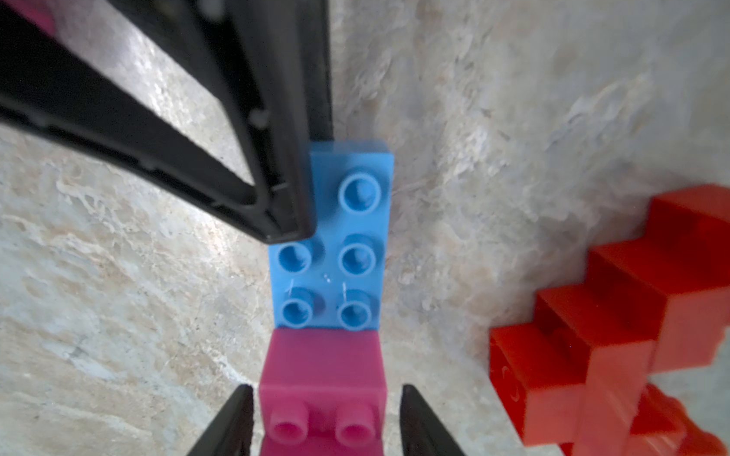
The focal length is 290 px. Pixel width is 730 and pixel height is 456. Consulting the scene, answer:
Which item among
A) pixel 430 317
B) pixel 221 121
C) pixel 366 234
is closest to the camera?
pixel 366 234

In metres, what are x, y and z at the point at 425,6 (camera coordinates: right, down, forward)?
(0.017, -0.061, 0.091)

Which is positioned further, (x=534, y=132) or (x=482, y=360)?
(x=482, y=360)

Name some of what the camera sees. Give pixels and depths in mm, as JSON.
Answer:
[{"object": "blue brick", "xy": [357, 225], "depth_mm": 73}]

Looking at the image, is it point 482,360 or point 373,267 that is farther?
point 482,360

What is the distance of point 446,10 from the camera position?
0.300ft

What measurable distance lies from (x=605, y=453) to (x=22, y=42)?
207mm

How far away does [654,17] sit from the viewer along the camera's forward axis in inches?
3.85

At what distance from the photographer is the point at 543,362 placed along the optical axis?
0.122 m

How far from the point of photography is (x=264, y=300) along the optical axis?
0.127 meters

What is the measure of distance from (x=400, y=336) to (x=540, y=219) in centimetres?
7.5

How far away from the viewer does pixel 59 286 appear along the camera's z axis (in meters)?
0.118

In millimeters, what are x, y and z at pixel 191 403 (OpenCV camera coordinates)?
(-97, 91, 151)

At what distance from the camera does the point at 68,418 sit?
15.2 cm

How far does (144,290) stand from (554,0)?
18.0cm

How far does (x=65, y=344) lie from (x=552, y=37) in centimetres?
23.7

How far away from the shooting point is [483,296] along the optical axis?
0.134 m

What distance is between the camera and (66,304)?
0.399ft
